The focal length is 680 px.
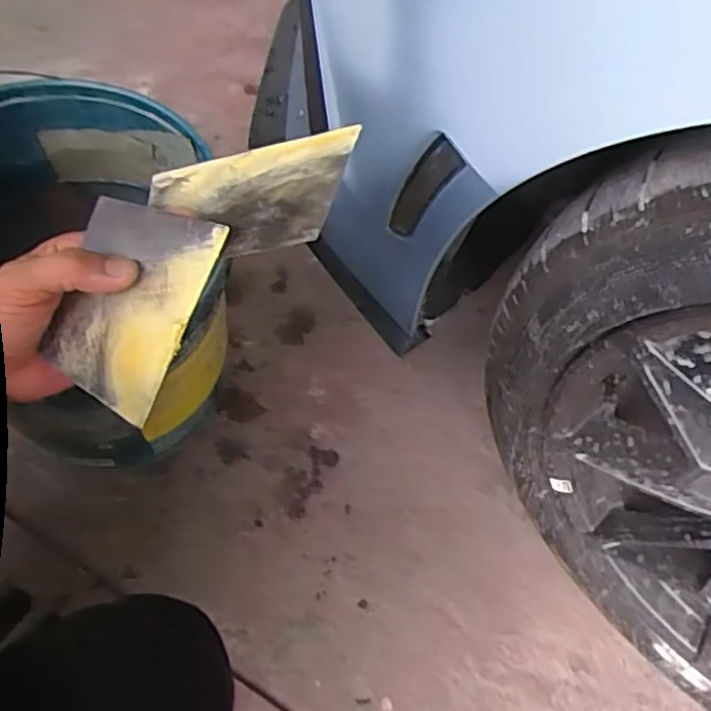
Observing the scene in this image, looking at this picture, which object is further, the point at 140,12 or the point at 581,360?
the point at 140,12

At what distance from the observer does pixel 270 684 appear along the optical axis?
0.717m

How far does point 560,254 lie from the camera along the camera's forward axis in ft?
1.552

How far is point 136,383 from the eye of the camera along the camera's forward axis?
0.391 metres

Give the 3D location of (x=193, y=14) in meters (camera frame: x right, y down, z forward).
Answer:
(-0.300, -0.632, 1.265)

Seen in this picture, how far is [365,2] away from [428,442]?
0.538 m

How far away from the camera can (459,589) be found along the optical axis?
77.8 cm

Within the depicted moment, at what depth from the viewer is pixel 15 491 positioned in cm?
80.5

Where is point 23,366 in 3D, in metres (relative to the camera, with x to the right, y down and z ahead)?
(-0.203, 0.007, 0.417)

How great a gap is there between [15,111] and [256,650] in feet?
2.007

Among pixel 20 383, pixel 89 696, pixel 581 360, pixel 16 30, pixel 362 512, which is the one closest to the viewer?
pixel 89 696

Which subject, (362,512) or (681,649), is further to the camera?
(362,512)

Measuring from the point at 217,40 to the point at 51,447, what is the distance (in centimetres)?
83.6

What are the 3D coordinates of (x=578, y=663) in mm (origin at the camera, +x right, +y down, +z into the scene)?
(242, 333, 738)

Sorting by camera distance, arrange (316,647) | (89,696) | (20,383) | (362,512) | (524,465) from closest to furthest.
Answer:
1. (89,696)
2. (20,383)
3. (524,465)
4. (316,647)
5. (362,512)

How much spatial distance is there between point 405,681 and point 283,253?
57.6 centimetres

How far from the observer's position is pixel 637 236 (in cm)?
40.9

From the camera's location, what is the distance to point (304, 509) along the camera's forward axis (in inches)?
31.88

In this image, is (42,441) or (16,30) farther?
(16,30)

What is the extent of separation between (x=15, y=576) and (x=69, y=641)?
0.455 metres

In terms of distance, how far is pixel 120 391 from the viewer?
0.393m

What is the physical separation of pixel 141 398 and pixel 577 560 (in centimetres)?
50.8

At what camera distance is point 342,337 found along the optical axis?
929mm
